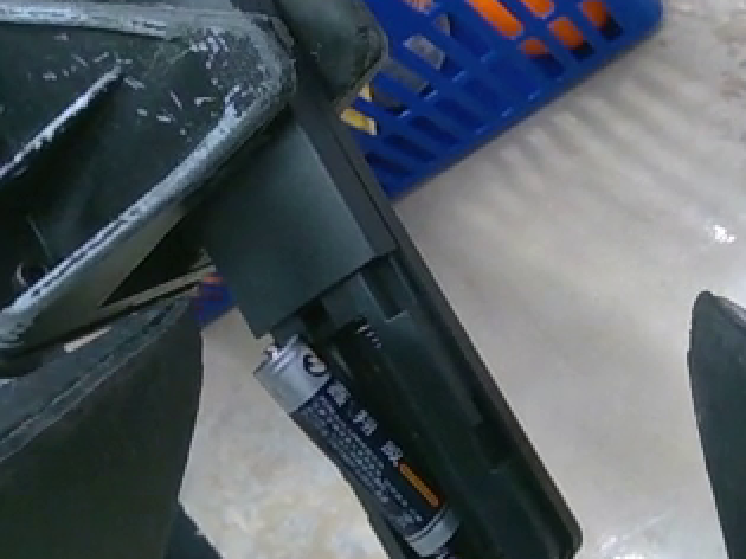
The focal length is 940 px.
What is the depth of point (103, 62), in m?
0.153
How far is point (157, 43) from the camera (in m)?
0.144
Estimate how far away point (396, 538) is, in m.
0.157
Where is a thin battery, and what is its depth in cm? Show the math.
Location: (301, 382)
Edges: (271, 348), (446, 541)
Span in the image = sqrt((446 - 271)^2 + (541 - 348)^2) = 261 px
Actual span ≈ 4.3 cm
Distance = focal length * actual span / span in the image = 940 * 4.3 / 261 = 15.5 cm
